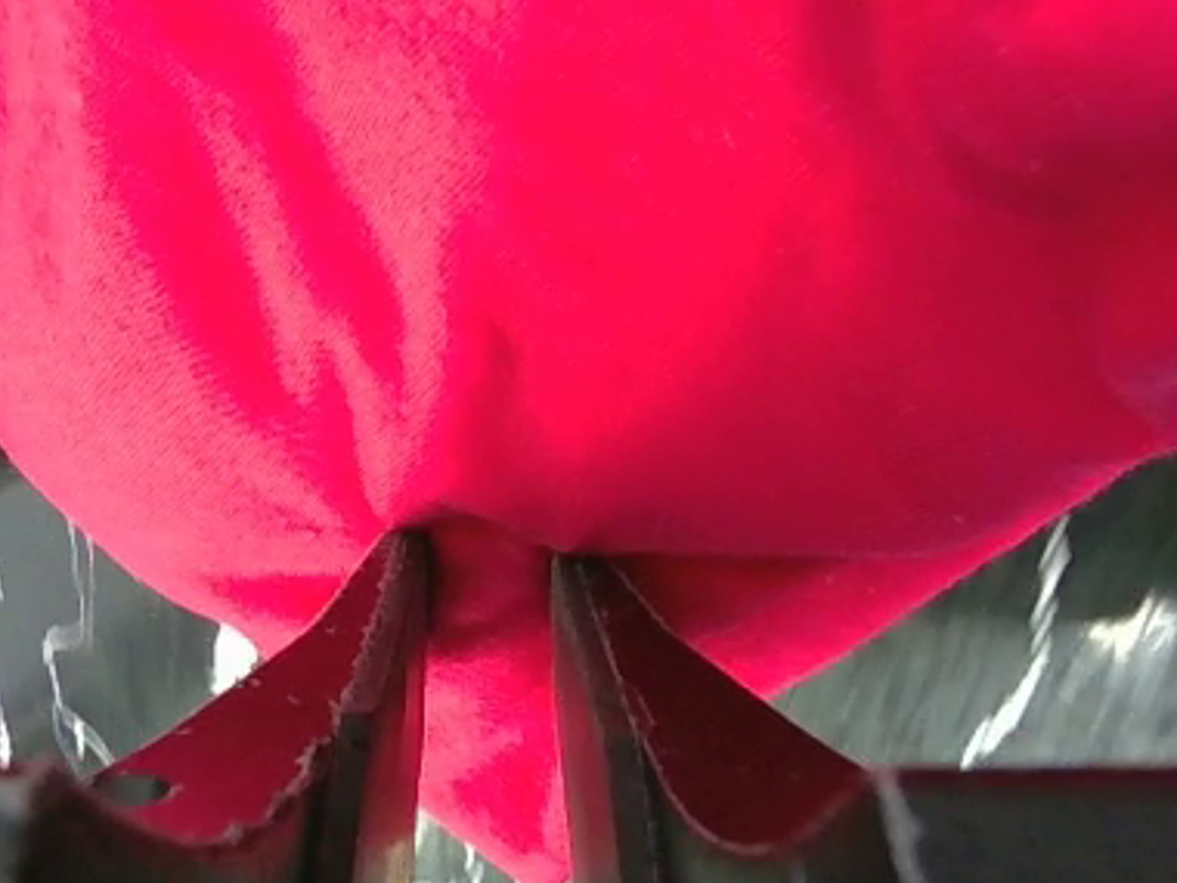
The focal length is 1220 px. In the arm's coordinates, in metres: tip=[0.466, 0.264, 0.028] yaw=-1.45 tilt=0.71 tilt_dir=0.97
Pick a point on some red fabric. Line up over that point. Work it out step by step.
Red fabric: pixel (732, 119)
Spot straight below the gripper: (487, 561)
Gap right in the image: about 0.029 m
Gap up in the image: about 0.058 m
Image right, in the arm's axes = (cos(yaw), sin(yaw)) = (cos(-1.45), sin(-1.45)) = (0.121, -0.993)
Image up, in the arm's axes = (-sin(yaw), cos(yaw)) = (0.993, 0.121)
Move = gap right * image right + gap up * image up = 0.029 * (0.121, -0.993) + 0.058 * (0.993, 0.121) = (0.061, -0.022) m
Target = tip + move = (0.466, 0.264) + (0.061, -0.022) = (0.527, 0.242) m
Length of the move = sqrt(0.061^2 + (-0.022)^2) = 0.065 m
Already lined up (within 0.02 m)? 0.065 >= 0.02, so no
